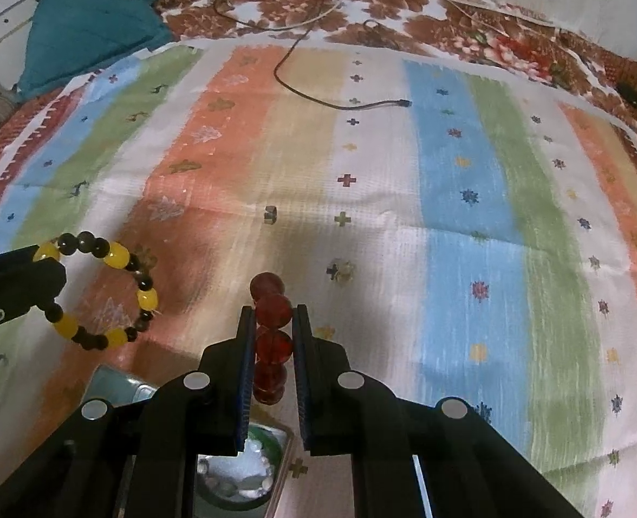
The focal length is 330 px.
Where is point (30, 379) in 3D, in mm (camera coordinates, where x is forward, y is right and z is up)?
(216, -272, -125)

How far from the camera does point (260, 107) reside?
432mm

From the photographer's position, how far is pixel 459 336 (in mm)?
270

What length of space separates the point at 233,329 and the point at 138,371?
3.63 inches

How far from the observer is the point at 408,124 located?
1.369 feet

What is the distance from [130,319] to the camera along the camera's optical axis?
263 millimetres

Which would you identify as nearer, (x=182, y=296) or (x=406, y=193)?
(x=182, y=296)

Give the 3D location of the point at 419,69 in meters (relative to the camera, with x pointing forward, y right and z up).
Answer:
(0.508, 0.191, 0.333)

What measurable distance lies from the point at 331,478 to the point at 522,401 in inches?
6.94

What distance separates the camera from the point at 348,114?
426mm

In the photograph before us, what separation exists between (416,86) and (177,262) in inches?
17.61

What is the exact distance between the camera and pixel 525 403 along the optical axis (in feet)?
0.771

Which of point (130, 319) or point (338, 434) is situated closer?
point (338, 434)

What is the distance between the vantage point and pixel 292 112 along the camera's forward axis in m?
0.427

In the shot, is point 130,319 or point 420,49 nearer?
point 130,319

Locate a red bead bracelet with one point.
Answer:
[266,286]

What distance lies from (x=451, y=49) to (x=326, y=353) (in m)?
0.724

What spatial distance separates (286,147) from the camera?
1.276 ft
